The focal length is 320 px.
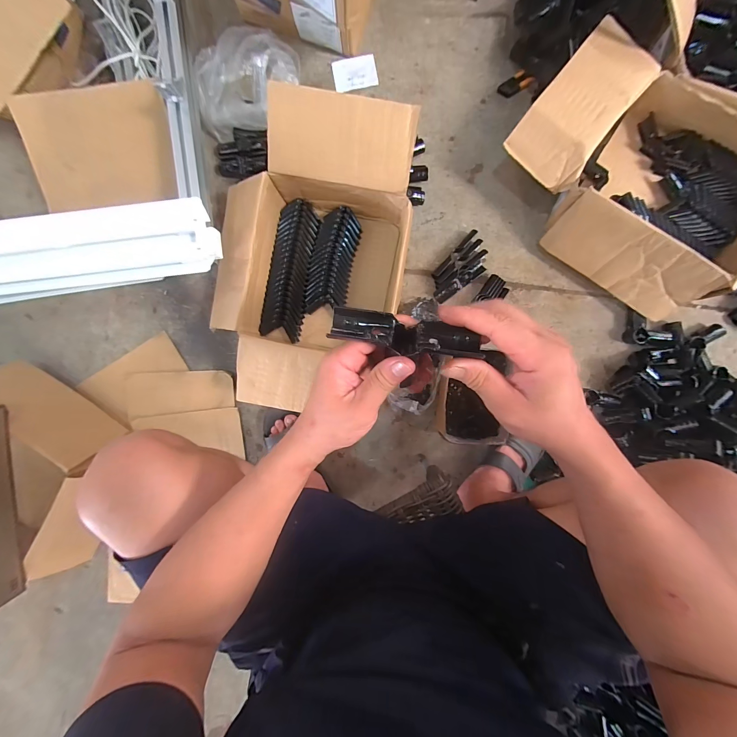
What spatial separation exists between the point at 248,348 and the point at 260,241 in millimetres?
222

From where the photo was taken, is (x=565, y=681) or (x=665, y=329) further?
(x=665, y=329)

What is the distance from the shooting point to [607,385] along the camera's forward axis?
70.1 cm

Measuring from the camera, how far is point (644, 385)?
26.48 inches

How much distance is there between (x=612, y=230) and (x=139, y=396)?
3.581ft

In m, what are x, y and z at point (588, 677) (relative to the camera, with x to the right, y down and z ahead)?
(0.250, 0.350, 0.360)

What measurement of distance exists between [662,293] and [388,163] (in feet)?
1.992

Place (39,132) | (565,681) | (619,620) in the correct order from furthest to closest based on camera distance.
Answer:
(39,132), (565,681), (619,620)

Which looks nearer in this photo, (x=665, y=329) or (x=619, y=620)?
(x=619, y=620)

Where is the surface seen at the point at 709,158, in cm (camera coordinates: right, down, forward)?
(69.4, -42.8, 64.6)

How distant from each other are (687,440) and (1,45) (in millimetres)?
1589

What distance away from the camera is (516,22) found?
728 millimetres

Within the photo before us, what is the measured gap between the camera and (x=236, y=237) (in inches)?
25.25

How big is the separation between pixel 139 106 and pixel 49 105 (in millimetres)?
168

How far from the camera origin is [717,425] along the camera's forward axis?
592mm

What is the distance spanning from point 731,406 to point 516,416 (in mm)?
778

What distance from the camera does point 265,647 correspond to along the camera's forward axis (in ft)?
1.287

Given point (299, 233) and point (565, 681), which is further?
point (299, 233)

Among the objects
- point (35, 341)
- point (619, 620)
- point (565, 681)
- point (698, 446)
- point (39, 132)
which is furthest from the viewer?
point (35, 341)

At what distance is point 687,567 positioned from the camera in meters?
0.249

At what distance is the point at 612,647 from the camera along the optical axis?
1.146 ft

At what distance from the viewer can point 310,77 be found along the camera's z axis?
29.40 inches

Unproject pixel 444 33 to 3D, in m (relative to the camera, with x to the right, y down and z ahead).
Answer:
(0.177, -0.783, 0.741)
